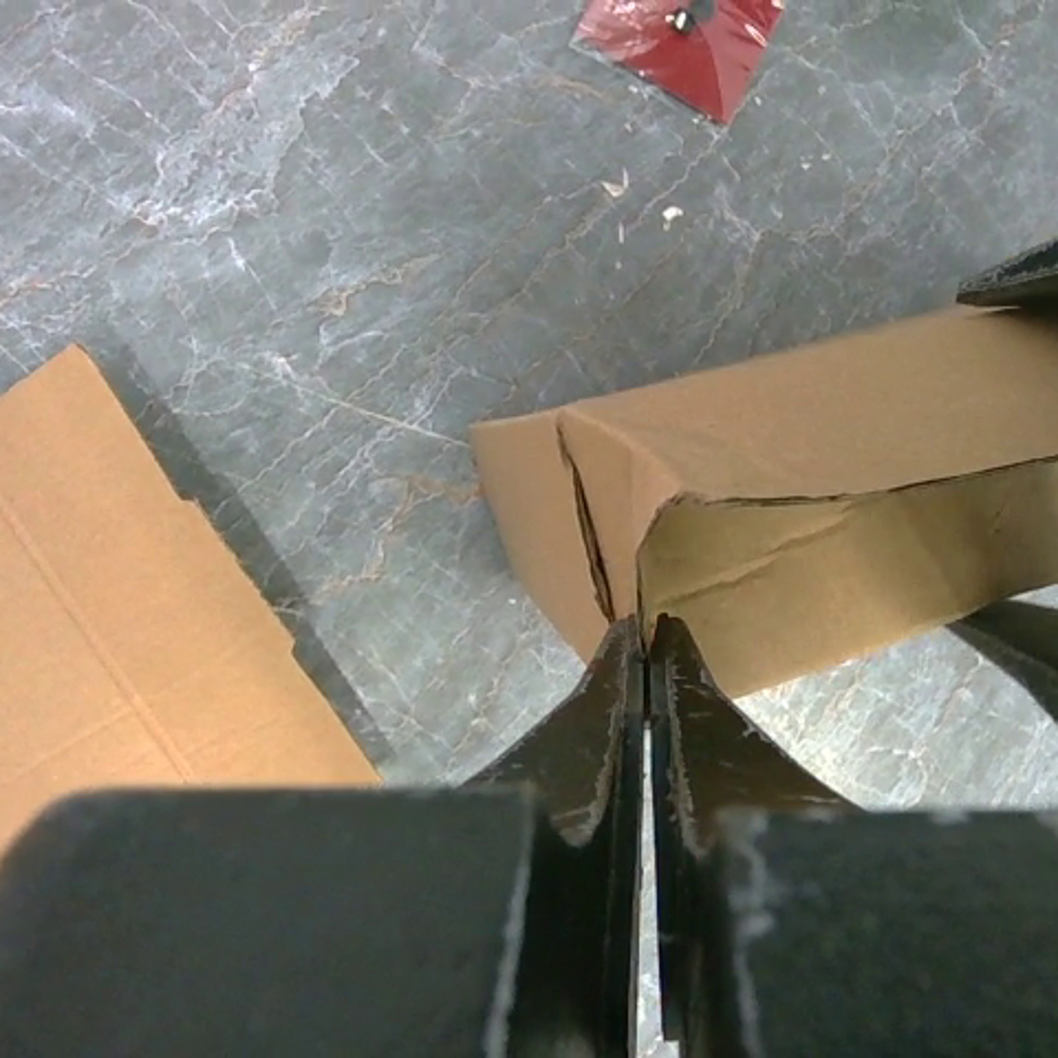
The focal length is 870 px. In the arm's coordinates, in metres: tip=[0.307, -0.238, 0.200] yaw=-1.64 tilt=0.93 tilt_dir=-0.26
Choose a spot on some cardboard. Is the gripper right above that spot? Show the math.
Cardboard: pixel (115, 655)
Spot straight below the gripper: (532, 602)
Offset right in the picture ≈ -0.141 m
Offset up in the picture ≈ -0.015 m
Picture right, in the arm's axes = (cos(yaw), sin(yaw)) = (cos(-1.64), sin(-1.64)) = (-0.069, -0.998)
Picture up, in the arm's axes = (-sin(yaw), cos(yaw)) = (0.998, -0.069)
Move = offset right · picture right + offset up · picture up = -0.141 · (-0.069, -0.998) + (-0.015) · (0.998, -0.069) = (-0.005, 0.142) m
Goal = tip + move = (0.307, -0.238) + (-0.005, 0.142) = (0.302, -0.096) m
Length of the move = √((-0.005)² + 0.142²) = 0.142 m
Lined up (within 0.02 m)? 0.142 ≥ 0.02, so no
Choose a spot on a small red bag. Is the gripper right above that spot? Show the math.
Small red bag: pixel (699, 49)
Spot straight below the gripper: (532, 602)
Offset right in the picture ≈ 0.067 m
Offset up in the picture ≈ 0.223 m
Picture right, in the arm's axes = (cos(yaw), sin(yaw)) = (cos(-1.64), sin(-1.64)) = (-0.069, -0.998)
Picture up, in the arm's axes = (-sin(yaw), cos(yaw)) = (0.998, -0.069)
Move = offset right · picture right + offset up · picture up = 0.067 · (-0.069, -0.998) + 0.223 · (0.998, -0.069) = (0.218, -0.082) m
Goal = tip + move = (0.307, -0.238) + (0.218, -0.082) = (0.525, -0.320) m
Length of the move = √(0.218² + (-0.082)²) = 0.233 m
Lined up (within 0.02 m)? 0.233 ≥ 0.02, so no
